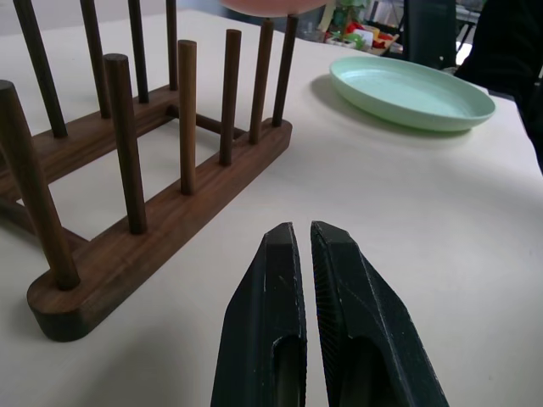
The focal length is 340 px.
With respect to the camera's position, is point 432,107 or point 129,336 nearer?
point 129,336

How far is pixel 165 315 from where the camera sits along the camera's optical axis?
0.504 ft

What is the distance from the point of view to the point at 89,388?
4.91 inches

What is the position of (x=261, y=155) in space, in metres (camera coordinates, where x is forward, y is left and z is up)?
(0.240, 0.007, 0.035)

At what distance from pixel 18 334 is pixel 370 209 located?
207mm

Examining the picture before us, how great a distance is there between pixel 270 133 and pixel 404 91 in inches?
10.87

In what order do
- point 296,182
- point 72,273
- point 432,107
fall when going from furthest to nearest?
1. point 432,107
2. point 296,182
3. point 72,273

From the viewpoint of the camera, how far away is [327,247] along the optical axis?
0.260 ft

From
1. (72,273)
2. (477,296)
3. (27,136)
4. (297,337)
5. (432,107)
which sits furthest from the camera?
(432,107)

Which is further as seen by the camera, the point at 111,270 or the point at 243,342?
the point at 111,270

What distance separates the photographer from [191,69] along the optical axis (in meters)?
0.147

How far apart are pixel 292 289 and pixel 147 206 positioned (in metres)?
0.130

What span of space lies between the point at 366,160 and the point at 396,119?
0.095 metres

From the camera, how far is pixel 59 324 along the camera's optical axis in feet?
0.425

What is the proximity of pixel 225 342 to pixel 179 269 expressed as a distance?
4.73 inches

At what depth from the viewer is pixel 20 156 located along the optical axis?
0.101 meters

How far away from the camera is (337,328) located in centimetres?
6.2

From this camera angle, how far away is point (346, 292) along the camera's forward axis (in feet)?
0.221

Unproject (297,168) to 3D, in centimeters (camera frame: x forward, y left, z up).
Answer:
(26.7, -2.1, 2.9)

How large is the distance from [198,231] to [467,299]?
15.7 cm

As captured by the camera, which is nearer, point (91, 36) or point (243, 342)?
point (243, 342)

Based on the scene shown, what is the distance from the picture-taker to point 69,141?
21.7 centimetres

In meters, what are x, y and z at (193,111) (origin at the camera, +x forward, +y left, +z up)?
(0.161, 0.038, 0.045)
